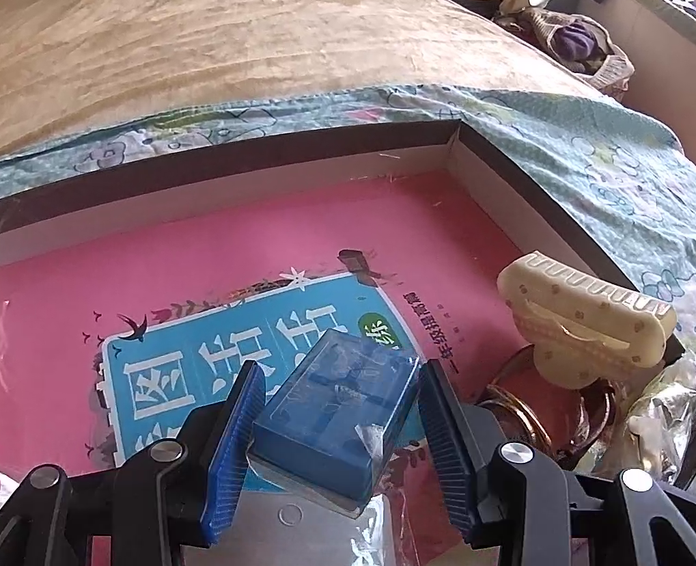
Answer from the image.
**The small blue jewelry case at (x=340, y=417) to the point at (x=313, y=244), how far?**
12.0 centimeters

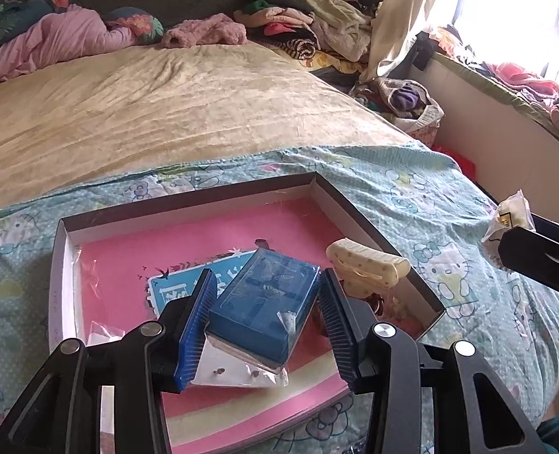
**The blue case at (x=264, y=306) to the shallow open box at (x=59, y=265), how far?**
20.6 centimeters

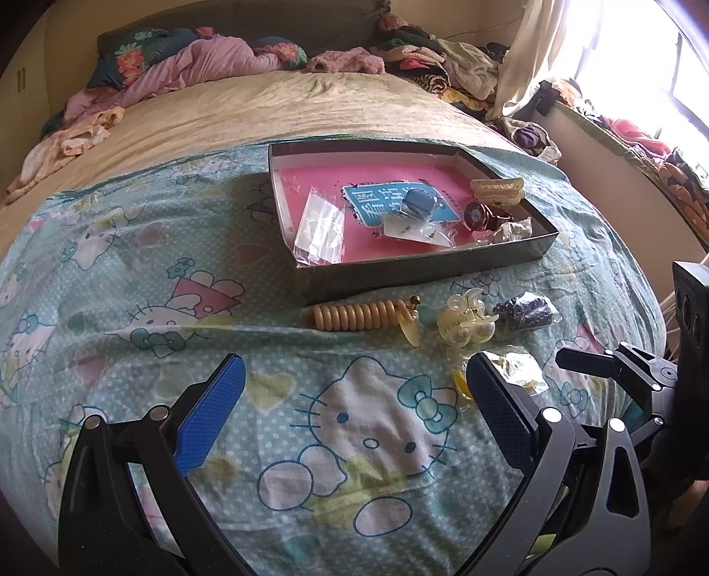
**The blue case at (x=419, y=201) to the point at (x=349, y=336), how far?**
15.1 centimeters

